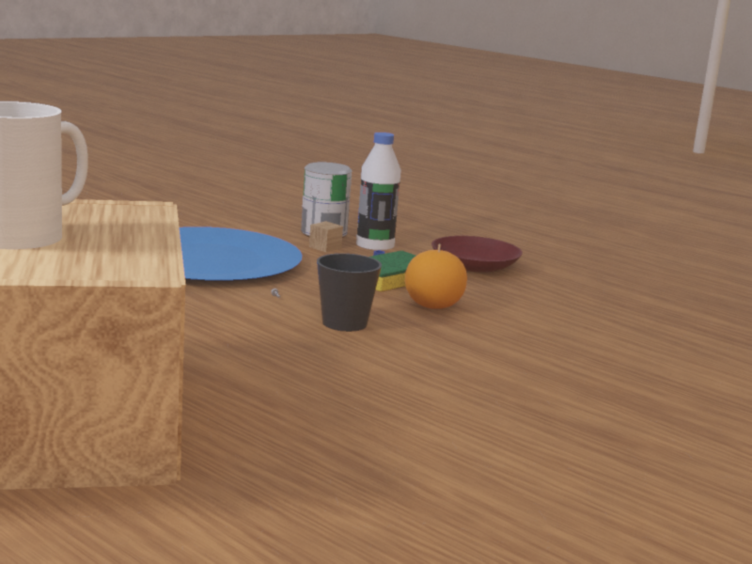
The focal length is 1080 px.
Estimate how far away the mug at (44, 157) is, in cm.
98.7
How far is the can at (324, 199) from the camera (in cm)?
169.0
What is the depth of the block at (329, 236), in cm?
162.0
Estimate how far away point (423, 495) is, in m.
0.937
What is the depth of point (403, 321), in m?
1.360
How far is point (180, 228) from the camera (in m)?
1.640
